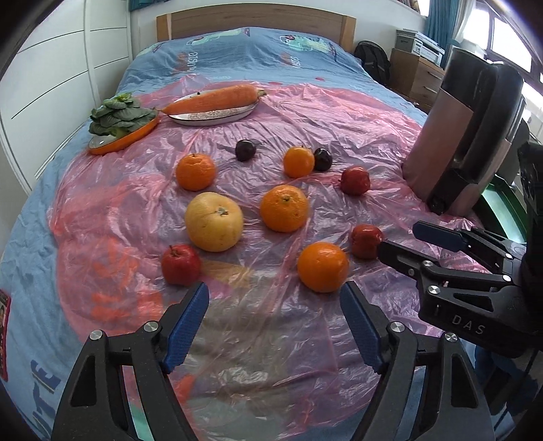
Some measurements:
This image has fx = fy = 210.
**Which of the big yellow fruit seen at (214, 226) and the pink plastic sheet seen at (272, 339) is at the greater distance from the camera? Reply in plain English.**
Seen from the camera, of the big yellow fruit seen at (214, 226) and the pink plastic sheet seen at (272, 339) the further one is the big yellow fruit.

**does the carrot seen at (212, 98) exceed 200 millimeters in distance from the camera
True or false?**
true

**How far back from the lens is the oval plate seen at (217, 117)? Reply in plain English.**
The oval plate seen at (217, 117) appears at a camera distance of 326 millimeters.

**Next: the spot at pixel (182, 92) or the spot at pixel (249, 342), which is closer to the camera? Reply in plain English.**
Weighing the spot at pixel (182, 92) against the spot at pixel (249, 342) for camera distance, the nearer is the spot at pixel (249, 342).

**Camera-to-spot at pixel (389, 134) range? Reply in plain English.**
The camera sees the spot at pixel (389, 134) at a depth of 295 millimeters.

